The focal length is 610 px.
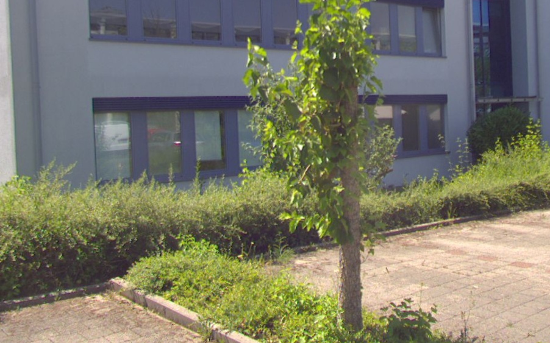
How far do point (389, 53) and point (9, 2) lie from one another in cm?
1120

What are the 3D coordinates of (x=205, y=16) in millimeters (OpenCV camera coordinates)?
(-1724, -3812, 15180)

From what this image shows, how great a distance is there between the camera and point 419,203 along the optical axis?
16606 millimetres

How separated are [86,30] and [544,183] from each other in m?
9.76

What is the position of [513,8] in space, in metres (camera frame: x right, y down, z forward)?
(9.32, -6.20, 22.91)

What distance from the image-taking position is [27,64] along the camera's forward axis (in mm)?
12593

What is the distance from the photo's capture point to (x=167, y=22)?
14.6 meters

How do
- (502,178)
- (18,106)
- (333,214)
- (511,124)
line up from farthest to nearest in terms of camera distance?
(511,124) > (18,106) > (502,178) > (333,214)

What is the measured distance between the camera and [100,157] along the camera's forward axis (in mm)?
13783

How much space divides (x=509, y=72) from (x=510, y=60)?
45 centimetres

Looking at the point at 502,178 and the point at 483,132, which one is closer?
the point at 502,178

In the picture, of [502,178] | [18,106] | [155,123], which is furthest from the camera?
[155,123]

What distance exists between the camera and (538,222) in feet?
28.6

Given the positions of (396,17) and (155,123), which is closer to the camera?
(155,123)

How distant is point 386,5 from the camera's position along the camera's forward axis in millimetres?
20262

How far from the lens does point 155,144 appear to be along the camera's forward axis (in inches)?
574

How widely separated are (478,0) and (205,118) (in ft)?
43.0

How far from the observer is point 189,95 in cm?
1477

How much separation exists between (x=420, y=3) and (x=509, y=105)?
434cm

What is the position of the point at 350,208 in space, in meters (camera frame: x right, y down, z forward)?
(0.97, 0.45, 7.75)

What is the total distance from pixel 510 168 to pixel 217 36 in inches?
320

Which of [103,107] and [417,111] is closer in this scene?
[103,107]

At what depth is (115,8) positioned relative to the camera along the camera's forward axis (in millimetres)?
13899
